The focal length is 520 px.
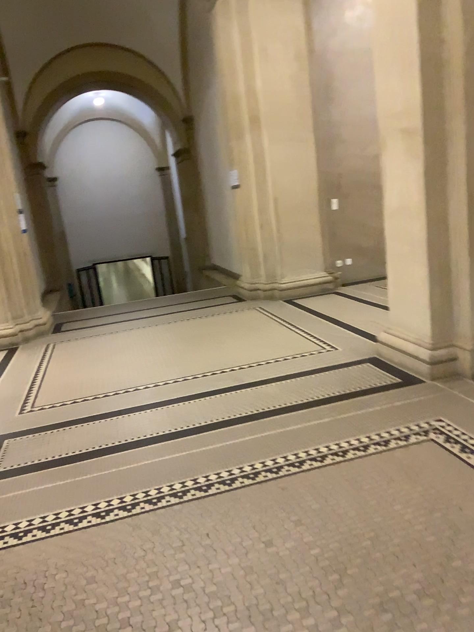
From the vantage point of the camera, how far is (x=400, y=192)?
12.2 ft

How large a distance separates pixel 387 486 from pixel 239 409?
4.37 ft

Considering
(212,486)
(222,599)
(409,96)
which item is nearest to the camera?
(222,599)

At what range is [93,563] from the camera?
2.15 meters

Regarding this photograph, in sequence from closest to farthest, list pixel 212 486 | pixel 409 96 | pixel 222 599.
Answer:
pixel 222 599, pixel 212 486, pixel 409 96

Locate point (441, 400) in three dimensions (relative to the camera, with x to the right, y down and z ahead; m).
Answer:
(1.29, 0.57, 3.28)

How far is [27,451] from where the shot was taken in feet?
10.7

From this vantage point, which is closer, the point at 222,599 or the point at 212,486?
the point at 222,599

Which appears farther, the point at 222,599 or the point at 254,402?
the point at 254,402

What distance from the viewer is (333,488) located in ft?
8.09

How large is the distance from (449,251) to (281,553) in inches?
93.0

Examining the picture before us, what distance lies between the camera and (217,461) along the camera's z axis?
9.43ft

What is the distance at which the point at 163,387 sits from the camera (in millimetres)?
4188

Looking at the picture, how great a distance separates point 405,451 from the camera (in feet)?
8.97

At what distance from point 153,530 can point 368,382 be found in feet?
6.47

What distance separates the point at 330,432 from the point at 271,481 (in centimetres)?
61

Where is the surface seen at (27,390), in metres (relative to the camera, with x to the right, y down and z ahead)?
(-1.76, 0.68, 4.40)

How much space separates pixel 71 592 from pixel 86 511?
55 cm

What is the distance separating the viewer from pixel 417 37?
3.31m

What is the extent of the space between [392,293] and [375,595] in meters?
2.62

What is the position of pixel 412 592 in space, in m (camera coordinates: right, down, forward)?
(0.60, 0.97, 1.79)

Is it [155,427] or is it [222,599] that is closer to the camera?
[222,599]

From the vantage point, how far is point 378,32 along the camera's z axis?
3.60 meters
